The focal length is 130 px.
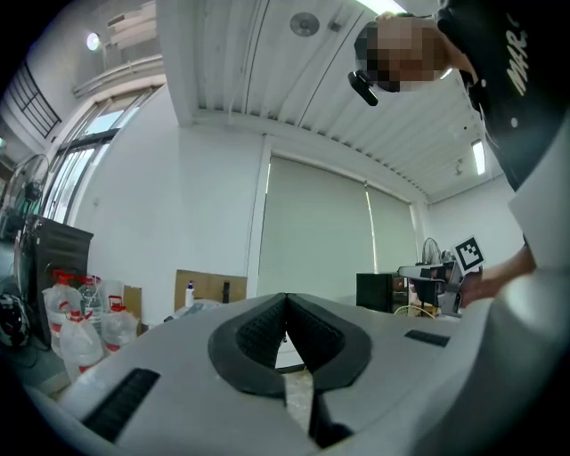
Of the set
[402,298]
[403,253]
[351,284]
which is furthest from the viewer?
[403,253]

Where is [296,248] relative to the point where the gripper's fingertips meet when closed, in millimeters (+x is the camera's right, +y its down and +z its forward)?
(114, 185, 1433)

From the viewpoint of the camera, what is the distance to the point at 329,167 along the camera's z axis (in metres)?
1.99

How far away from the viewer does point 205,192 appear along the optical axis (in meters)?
1.19

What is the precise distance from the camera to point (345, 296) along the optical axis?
1602 mm

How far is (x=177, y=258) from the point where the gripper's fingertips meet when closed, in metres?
1.31

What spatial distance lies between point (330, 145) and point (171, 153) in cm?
214.0

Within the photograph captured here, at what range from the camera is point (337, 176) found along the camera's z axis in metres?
2.06

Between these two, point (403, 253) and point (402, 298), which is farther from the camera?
point (403, 253)

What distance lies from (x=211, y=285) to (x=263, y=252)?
0.61 metres

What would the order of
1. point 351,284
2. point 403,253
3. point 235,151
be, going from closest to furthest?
point 235,151 → point 351,284 → point 403,253

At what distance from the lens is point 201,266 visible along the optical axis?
1041 millimetres

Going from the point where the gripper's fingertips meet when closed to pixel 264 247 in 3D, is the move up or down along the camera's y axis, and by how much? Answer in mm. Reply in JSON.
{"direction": "down", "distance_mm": 160}

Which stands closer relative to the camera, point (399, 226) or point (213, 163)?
point (213, 163)

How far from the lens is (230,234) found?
118.7cm

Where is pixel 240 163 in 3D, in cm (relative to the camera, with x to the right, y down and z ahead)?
(-51.1, -72.1, 137.9)

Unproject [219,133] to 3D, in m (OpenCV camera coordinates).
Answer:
(-0.830, -1.189, 1.381)

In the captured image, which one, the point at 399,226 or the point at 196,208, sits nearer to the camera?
the point at 196,208

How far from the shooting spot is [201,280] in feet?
3.27

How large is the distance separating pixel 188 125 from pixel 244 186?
123.4cm

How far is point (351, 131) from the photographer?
1624 mm

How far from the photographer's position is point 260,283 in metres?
1.33

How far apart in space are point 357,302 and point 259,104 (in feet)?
8.60

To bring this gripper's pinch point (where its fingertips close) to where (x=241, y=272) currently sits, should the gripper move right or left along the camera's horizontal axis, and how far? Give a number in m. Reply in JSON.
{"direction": "left", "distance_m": 0.403}

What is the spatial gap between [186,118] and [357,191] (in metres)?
2.79

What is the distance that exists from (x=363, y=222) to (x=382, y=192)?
1.09 meters

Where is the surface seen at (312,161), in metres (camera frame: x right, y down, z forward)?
(0.402, -1.003, 1.896)
